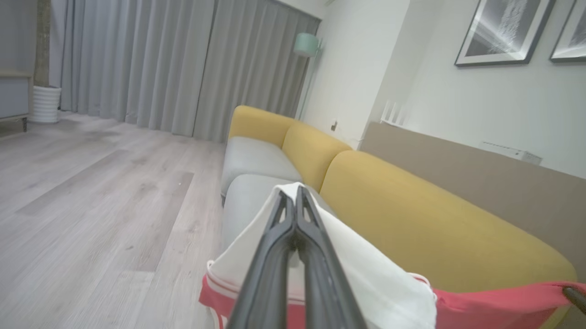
The photo places the surface at column 71, row 187 at a depth of 132.8 centimeters.
The distance of the surface at column 139, row 241 from the surface at column 339, row 75 is about 224.4 centimeters.
The surface at column 503, row 160 is at a depth of 84.1 centimeters.
The photo places the surface at column 139, row 241 at a depth of 108.8 centimeters.
The estimated depth of the surface at column 457, row 160 from the camera is 102.3 centimeters.
The z-distance from the camera to the surface at column 492, row 232 is 62.0 centimeters.
Measured point to point, the surface at column 492, row 232 and the surface at column 71, row 187 are 207.2 centimeters apart.
